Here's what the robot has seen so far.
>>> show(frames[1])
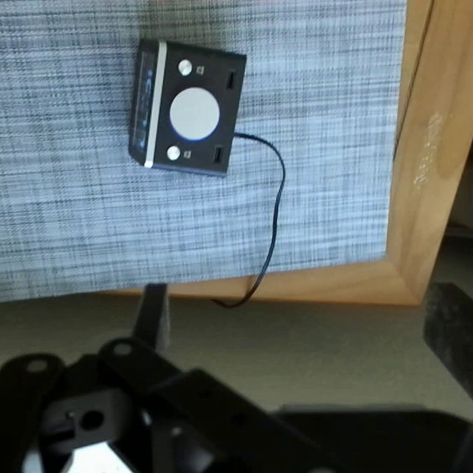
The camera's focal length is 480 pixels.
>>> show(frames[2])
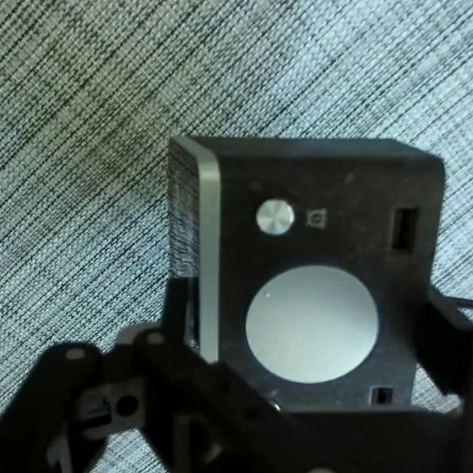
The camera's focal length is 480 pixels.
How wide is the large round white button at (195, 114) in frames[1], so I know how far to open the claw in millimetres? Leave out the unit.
41

